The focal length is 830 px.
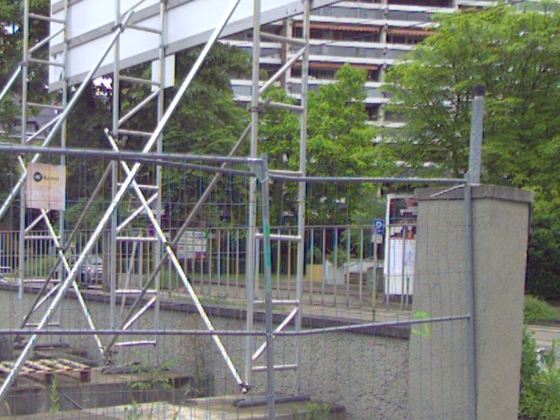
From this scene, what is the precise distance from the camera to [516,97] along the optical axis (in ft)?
97.5

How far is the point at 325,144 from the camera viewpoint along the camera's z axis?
50.8 metres

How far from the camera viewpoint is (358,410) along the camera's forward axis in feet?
21.8

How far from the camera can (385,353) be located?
6514mm

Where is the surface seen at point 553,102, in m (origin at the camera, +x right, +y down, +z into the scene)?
(8.67, -3.33, 29.85)

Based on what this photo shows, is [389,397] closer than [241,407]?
No

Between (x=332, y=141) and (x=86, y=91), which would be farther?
(x=332, y=141)

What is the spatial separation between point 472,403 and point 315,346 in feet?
5.06

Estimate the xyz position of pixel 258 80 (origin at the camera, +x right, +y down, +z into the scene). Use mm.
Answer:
(-192, -950, 6563)

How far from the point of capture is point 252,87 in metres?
6.55

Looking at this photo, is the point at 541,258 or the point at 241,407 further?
the point at 541,258

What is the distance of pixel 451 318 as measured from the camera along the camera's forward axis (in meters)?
6.02

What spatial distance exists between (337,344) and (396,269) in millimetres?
731

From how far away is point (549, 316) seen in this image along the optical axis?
25.1 metres

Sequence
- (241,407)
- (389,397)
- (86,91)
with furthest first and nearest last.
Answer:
(86,91) → (389,397) → (241,407)

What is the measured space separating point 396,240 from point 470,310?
105cm

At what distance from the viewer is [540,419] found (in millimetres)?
9165

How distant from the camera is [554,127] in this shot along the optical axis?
27345mm

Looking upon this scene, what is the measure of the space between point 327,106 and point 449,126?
22.5m

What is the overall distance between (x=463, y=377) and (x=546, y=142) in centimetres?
2410

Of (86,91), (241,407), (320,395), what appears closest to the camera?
(241,407)

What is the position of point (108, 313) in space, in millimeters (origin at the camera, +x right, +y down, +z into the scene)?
(-1649, 953, 7840)

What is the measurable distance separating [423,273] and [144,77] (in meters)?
3.55
